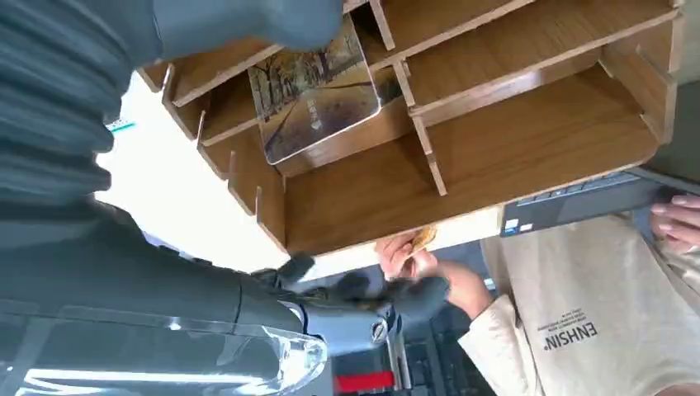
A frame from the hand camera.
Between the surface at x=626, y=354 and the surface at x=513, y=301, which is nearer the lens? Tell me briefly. The surface at x=626, y=354.
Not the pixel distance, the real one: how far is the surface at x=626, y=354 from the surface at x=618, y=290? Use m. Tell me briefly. approx 0.109 m
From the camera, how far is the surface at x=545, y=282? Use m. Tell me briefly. Somewhere near 0.697 m.
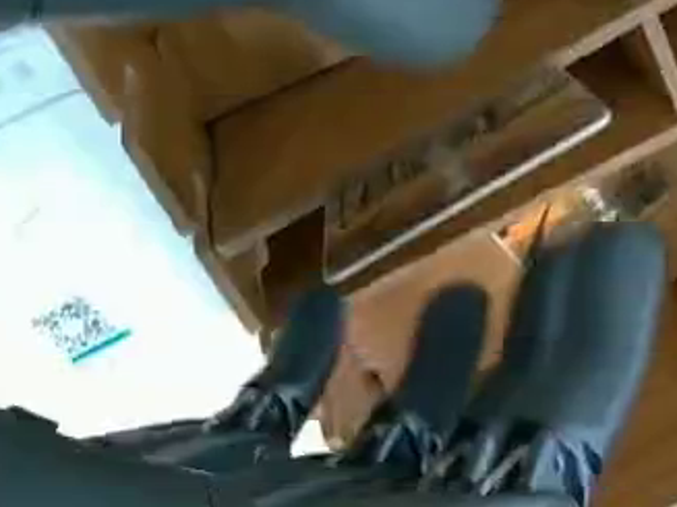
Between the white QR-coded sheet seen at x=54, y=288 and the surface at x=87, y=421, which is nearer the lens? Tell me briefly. The white QR-coded sheet seen at x=54, y=288.
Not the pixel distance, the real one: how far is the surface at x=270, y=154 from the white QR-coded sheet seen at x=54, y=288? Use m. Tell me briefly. approx 0.102 m
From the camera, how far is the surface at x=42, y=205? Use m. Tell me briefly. Somewhere near 0.246 m.
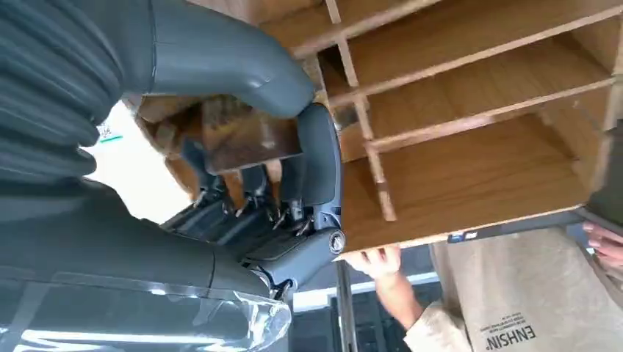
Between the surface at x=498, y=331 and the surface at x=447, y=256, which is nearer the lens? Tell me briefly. The surface at x=498, y=331.
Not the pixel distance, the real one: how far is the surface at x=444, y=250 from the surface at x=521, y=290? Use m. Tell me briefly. approx 0.172 m
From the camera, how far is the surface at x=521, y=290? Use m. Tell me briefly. Somewhere near 0.652 m.
